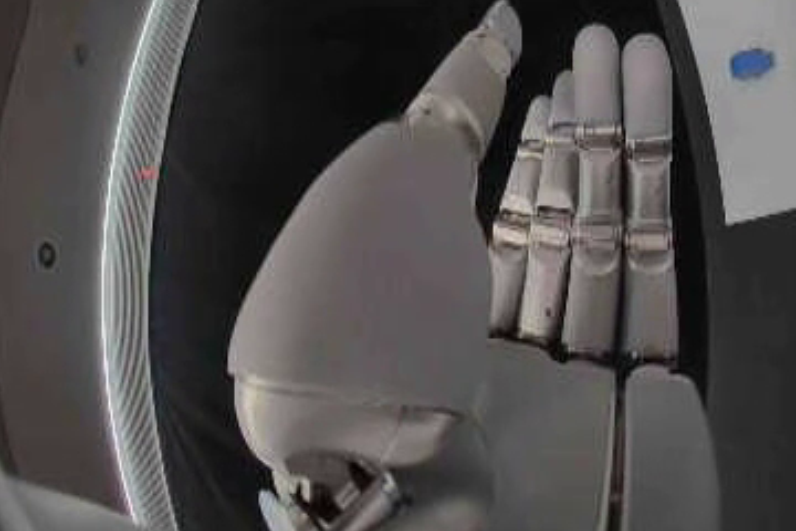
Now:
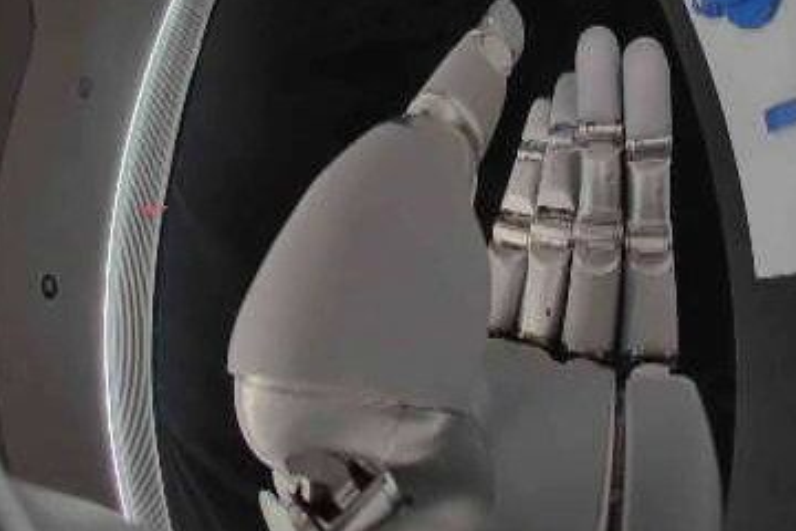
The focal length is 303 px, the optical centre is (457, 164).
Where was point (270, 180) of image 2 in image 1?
[267, 139]
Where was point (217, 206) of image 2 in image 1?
[214, 167]
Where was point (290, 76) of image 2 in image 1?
[287, 37]
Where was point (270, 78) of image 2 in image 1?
[267, 39]
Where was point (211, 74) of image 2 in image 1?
[207, 37]
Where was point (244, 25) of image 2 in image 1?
out of view
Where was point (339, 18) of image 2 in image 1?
out of view
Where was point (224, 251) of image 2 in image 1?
[221, 210]
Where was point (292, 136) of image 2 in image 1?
[289, 95]
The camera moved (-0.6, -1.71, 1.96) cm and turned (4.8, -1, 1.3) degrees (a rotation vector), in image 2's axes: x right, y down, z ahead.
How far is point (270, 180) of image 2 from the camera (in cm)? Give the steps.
Same point in image 1: (267, 139)
Lens distortion: too large to triangulate
Depth: about 80.0 cm
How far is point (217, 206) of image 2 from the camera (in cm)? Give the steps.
Same point in image 1: (214, 167)
Lens distortion: too large to triangulate
Depth: about 82.2 cm
